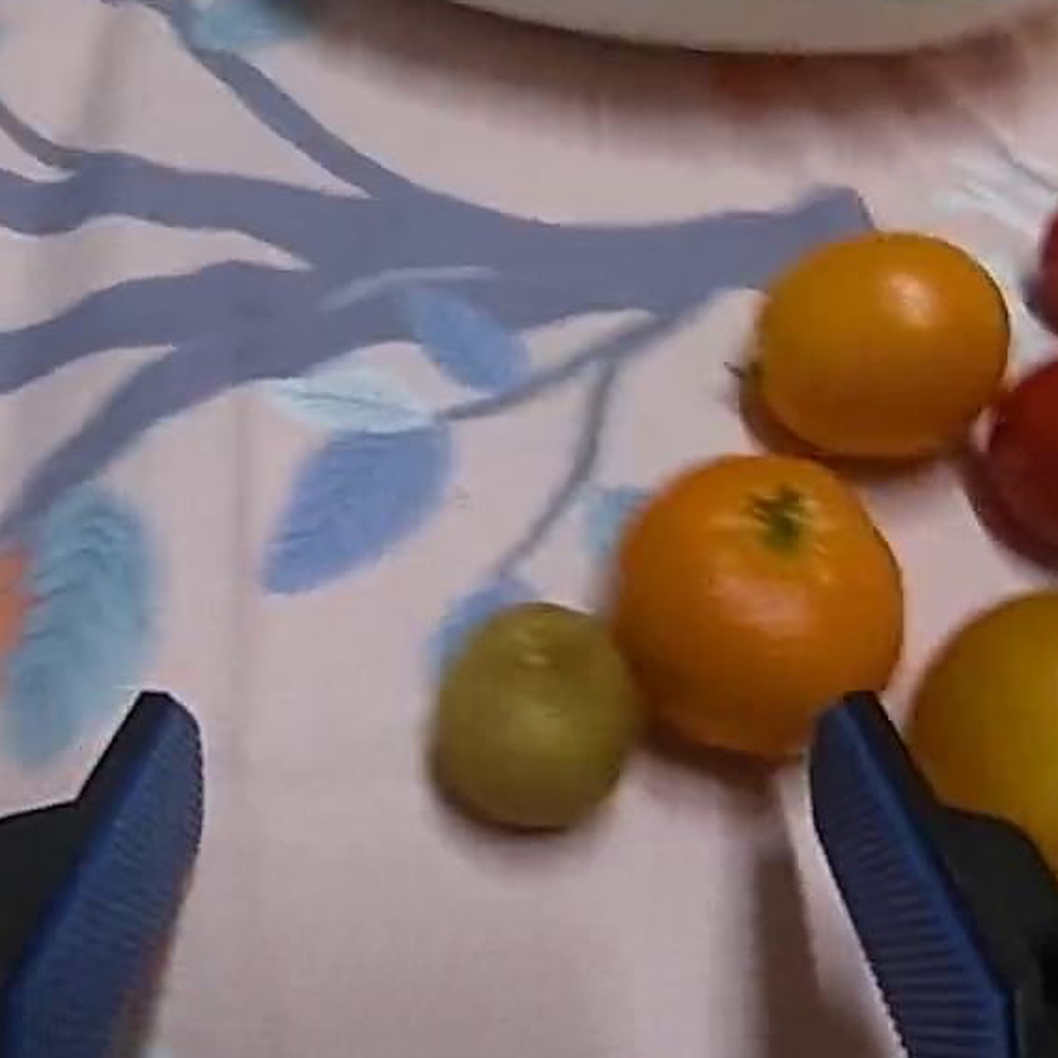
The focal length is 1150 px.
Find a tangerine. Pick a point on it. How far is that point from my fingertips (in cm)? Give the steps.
Where the fingertips would meet: at (498, 710), depth ≈ 13.1 cm
Tangerine: at (754, 579), depth ≈ 12.9 cm
Forward = object depth - fingertip depth = 12.9 - 13.1 = -0.2 cm
Right of the fingertips ≈ 2.9 cm
Down from the fingertips ≈ -1.6 cm
Total distance = √(forward² + right² + down²) = √((-0.2)² + 2.9² + (-1.6)²) = 3.3 cm
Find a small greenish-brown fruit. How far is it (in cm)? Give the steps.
Pixel: (536, 730)
Edges: (483, 821), (586, 616)
Apparent size = √((586 - 483)² + (821 - 616)²) = 229 px
True size ≈ 2.7 cm
Depth = focal length · true size / apparent size = 1150 · 2.7 / 229 = 13.6 cm
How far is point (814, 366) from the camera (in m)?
0.163
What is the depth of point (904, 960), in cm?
8.8
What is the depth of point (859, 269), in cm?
16.5
